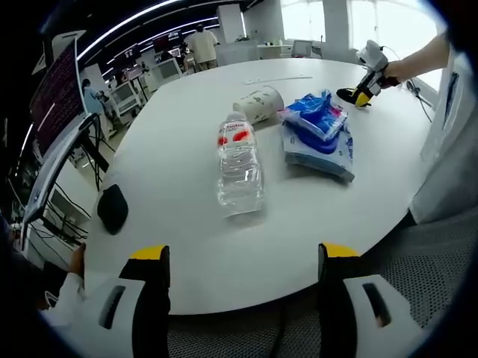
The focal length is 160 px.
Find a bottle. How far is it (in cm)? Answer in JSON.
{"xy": [240, 186], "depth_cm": 17.8}
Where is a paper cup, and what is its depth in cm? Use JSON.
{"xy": [259, 104], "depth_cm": 26.5}
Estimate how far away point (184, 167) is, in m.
0.25
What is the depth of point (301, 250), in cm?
14.5
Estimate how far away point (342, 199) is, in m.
0.17
